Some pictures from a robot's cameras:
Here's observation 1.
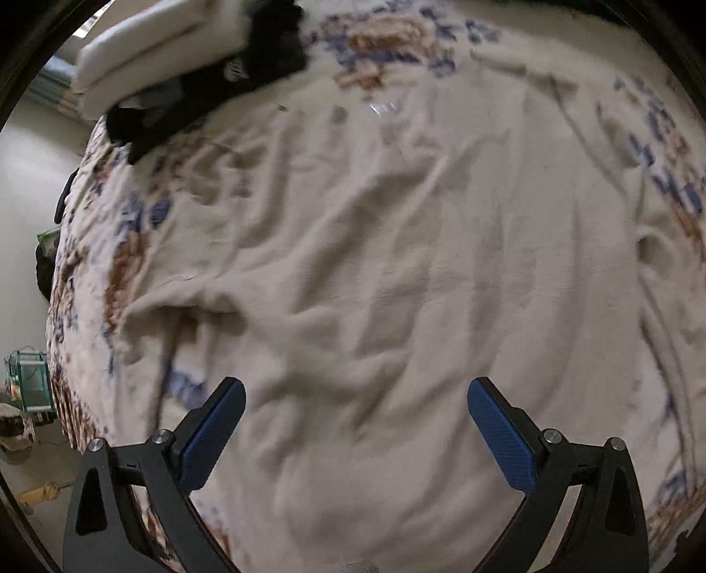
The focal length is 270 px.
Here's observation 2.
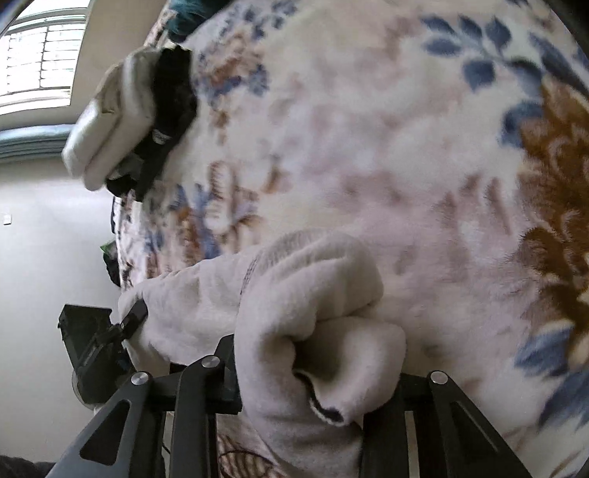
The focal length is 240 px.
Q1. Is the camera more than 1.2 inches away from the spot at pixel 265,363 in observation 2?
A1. yes

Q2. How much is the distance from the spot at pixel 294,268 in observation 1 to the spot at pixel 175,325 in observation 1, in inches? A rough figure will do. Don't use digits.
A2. five inches

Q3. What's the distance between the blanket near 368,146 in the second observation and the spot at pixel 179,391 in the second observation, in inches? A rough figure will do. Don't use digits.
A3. six inches

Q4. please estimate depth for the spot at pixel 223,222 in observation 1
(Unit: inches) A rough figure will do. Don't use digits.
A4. eight inches

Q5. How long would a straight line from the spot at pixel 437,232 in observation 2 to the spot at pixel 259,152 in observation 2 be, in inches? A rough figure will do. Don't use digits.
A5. six inches

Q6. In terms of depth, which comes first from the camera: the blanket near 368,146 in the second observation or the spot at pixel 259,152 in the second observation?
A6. the blanket near 368,146 in the second observation

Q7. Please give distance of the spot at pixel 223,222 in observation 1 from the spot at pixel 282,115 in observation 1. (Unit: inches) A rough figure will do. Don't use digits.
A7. four inches

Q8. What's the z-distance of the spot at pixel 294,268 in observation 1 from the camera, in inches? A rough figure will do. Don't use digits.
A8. seven inches

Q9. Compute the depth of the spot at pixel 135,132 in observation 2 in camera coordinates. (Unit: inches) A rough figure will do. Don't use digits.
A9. thirteen inches

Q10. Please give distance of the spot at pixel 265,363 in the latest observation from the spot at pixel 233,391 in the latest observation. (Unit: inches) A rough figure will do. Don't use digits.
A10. one inch

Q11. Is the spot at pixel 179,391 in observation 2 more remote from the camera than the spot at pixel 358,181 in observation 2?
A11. no

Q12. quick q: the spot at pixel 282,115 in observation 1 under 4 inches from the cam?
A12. no

